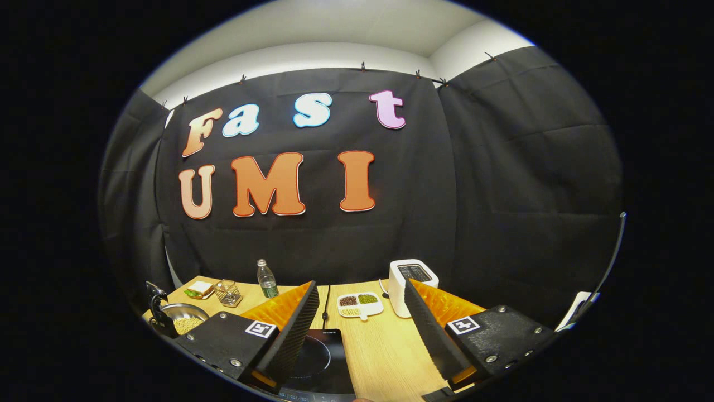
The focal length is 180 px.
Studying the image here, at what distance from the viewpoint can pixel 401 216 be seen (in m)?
0.836

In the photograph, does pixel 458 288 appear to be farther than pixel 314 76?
Yes

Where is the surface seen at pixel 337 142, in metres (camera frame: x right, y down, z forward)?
(-0.092, -0.323, 0.759)

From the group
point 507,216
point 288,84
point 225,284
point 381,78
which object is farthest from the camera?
point 381,78

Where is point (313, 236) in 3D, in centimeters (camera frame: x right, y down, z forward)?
(-19.4, 15.6, 76.2)

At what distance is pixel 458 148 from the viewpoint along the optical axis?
0.852m

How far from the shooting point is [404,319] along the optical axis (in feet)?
1.412

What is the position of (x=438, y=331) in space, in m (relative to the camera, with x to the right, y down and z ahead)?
(0.043, 0.076, 0.064)

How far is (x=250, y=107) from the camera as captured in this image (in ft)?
2.214

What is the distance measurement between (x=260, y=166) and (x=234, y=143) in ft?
0.745

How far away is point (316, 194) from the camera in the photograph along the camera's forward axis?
2.474 ft

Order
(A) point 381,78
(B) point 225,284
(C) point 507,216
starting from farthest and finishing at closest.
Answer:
(A) point 381,78 → (C) point 507,216 → (B) point 225,284

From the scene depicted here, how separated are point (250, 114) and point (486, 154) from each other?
1.235 meters

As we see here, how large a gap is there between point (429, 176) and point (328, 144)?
531 mm

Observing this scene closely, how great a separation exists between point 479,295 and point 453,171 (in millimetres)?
821

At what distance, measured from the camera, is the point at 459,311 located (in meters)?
0.079

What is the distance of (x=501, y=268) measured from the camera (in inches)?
23.98

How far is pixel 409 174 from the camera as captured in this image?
83.4 centimetres

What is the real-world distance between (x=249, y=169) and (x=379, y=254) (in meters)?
0.763

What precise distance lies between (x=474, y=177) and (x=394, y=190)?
452 mm

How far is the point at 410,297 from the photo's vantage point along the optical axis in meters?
0.124

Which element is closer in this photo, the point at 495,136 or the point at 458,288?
the point at 495,136
